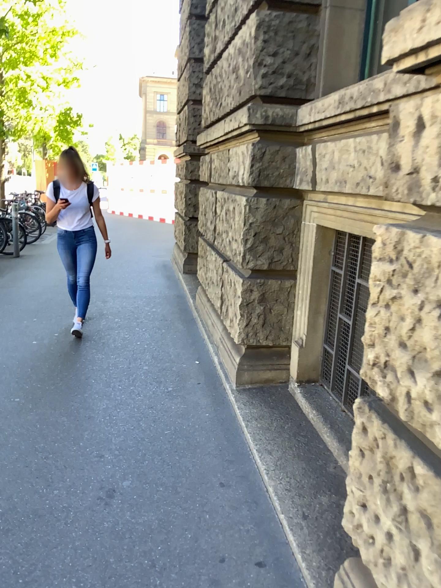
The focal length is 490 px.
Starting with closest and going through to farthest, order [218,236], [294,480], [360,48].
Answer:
[294,480], [360,48], [218,236]

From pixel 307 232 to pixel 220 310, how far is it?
40.9 inches

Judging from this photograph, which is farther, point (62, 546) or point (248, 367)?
point (248, 367)

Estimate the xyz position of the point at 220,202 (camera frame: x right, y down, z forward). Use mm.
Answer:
(-7, -665, 3602)

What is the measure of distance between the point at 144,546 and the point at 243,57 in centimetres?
278

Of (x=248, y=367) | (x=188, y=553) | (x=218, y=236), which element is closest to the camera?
(x=188, y=553)

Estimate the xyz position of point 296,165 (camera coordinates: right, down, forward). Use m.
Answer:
(0.45, -0.76, 2.91)

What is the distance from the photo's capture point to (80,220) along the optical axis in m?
4.36

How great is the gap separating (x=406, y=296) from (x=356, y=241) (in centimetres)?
150

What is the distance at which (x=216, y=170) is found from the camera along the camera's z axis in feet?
12.3

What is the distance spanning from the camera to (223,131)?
3.44 meters

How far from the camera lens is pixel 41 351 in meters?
3.98

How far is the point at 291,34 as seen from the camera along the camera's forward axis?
2.77 m

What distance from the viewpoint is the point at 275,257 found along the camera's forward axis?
9.94 ft

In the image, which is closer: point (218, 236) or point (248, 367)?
point (248, 367)

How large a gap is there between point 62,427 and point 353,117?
2238 mm

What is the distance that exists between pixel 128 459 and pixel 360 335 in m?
1.35

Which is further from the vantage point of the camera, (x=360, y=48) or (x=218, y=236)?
(x=218, y=236)

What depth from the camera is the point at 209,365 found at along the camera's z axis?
12.3ft

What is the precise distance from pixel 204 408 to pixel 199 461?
1.89 feet

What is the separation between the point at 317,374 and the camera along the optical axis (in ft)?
10.1

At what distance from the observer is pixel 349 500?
1.47 m

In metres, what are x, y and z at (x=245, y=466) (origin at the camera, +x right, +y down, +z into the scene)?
(0.12, 0.87, 2.44)
